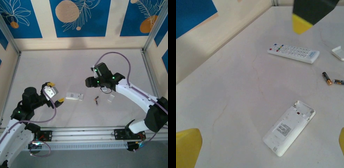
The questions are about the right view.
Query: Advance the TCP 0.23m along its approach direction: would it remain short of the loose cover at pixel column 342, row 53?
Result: yes
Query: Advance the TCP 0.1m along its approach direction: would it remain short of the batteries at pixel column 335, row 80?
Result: yes
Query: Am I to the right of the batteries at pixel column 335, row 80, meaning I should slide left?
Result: no
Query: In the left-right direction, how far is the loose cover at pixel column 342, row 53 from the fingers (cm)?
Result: 22.1cm right
